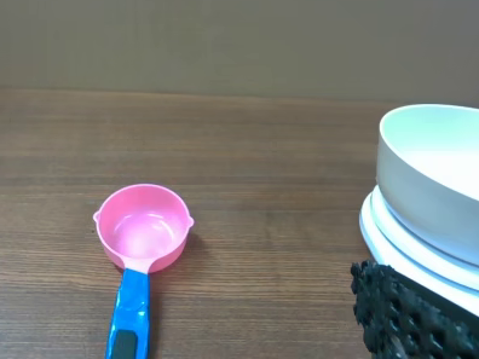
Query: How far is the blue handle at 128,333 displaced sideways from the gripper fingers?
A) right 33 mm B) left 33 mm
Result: B) left 33 mm
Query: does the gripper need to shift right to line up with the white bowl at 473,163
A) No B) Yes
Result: B) Yes
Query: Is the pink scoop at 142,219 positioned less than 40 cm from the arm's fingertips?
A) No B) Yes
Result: B) Yes
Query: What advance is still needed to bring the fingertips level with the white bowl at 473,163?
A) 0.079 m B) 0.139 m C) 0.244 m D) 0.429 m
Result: C) 0.244 m
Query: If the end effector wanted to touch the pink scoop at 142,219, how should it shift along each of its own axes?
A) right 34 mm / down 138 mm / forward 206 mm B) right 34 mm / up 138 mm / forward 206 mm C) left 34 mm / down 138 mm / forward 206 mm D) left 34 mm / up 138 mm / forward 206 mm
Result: C) left 34 mm / down 138 mm / forward 206 mm
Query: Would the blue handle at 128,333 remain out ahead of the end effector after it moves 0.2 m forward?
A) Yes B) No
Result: B) No
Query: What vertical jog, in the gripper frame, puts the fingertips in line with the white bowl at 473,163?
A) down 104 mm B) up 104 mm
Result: A) down 104 mm
